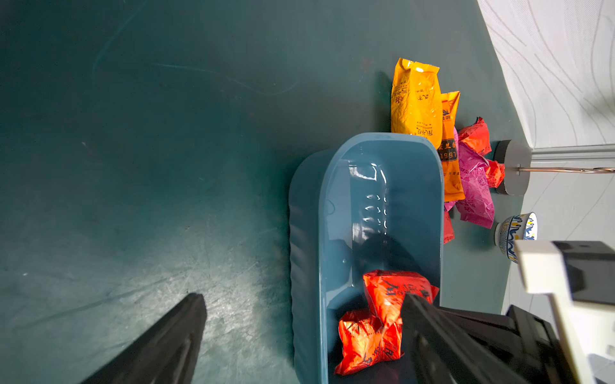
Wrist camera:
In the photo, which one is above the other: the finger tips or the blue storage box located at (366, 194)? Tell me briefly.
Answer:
The blue storage box located at (366, 194) appears above the finger tips in the photo.
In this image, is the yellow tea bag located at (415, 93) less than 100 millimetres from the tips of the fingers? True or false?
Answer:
false
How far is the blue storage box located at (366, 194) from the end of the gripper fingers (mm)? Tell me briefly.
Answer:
170 millimetres from the fingertips.
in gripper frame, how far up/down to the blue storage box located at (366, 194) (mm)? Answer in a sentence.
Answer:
Go 29 millimetres down.
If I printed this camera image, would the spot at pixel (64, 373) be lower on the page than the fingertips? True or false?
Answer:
True.
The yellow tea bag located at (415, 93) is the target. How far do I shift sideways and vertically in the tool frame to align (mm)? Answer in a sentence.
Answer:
You'd move 122 millimetres right and 67 millimetres up.
